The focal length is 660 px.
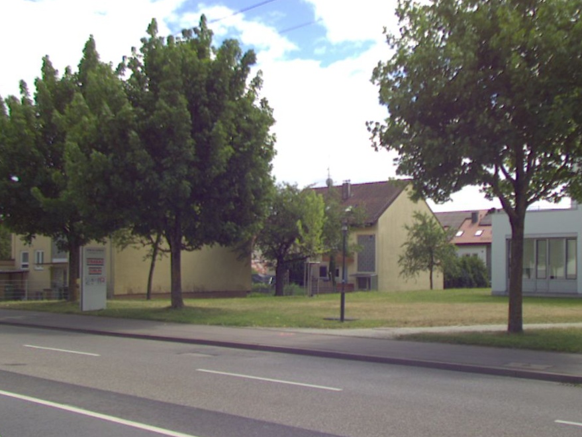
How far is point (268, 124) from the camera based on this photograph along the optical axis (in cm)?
2368

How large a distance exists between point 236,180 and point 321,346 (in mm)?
9604

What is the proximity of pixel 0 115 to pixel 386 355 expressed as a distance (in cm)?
2391

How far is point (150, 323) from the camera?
2041 centimetres

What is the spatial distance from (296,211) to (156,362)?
95.0 ft

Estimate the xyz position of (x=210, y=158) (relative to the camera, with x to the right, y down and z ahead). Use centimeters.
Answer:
(-260, -191, 2178)

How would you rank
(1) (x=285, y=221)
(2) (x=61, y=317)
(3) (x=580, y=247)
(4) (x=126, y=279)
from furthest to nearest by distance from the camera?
(1) (x=285, y=221), (4) (x=126, y=279), (3) (x=580, y=247), (2) (x=61, y=317)

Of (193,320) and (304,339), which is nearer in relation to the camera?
(304,339)

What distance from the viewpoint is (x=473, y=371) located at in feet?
36.5

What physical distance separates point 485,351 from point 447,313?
345 inches

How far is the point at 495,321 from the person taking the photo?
727 inches

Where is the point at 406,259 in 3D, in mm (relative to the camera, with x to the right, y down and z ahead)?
(10822, 3718, 61118)

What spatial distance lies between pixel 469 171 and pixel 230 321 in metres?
8.53

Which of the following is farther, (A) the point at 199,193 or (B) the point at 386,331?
(A) the point at 199,193

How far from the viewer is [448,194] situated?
17.1m

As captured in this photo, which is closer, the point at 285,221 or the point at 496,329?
the point at 496,329

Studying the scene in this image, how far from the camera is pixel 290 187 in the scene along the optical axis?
42.5 metres

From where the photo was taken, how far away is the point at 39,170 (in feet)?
87.7

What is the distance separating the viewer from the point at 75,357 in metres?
12.4

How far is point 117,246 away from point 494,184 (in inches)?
1006

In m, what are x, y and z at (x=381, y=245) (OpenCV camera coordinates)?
(8.02, 2.28, 58.11)

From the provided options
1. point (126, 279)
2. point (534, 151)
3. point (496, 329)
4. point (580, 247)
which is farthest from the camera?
point (126, 279)

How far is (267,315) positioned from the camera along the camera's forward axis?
875 inches
